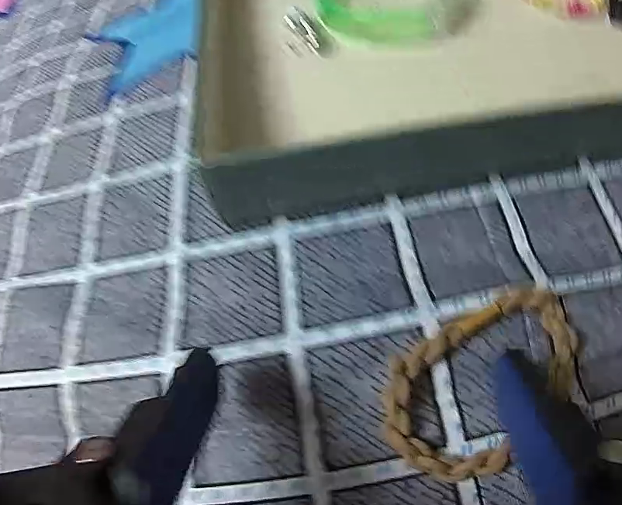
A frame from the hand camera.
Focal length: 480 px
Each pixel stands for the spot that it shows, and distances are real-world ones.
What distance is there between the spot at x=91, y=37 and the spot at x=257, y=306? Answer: It's about 225 millimeters.
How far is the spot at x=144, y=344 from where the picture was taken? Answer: Its depth is about 150 millimeters.
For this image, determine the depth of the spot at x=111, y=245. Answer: That's 173 millimeters.
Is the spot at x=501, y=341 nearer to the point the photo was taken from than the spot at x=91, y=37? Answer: Yes
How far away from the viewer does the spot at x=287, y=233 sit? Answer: Estimated at 164 millimeters.
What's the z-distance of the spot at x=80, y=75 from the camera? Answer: The depth is 239 millimeters.
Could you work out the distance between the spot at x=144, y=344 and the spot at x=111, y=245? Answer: My estimate is 46 millimeters.
